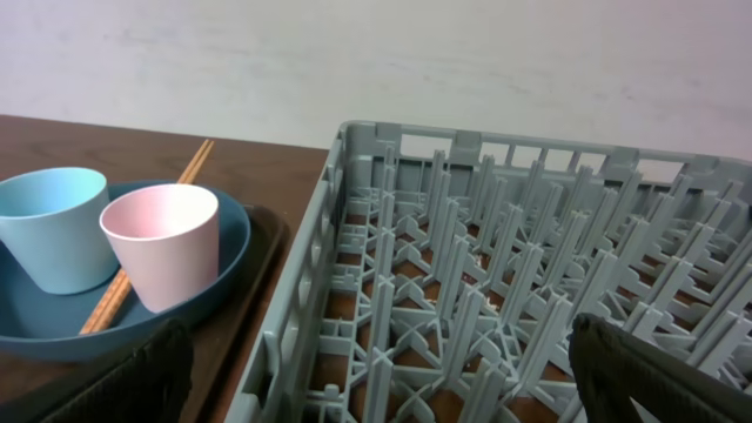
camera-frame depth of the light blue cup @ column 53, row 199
0.303 meters

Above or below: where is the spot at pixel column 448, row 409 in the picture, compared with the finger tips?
Below

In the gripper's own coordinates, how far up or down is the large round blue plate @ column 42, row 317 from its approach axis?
0.122 meters down

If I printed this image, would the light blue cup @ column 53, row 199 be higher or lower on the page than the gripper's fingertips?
Higher

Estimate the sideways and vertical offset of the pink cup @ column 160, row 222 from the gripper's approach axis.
0.171 meters left / 0.064 meters down

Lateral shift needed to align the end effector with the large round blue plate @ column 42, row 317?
0.251 meters left

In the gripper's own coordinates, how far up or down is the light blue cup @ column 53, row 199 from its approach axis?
0.047 meters down

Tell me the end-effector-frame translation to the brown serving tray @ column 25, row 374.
0.231 meters left / 0.132 meters down / 0.110 meters forward

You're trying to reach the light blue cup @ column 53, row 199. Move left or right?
Left

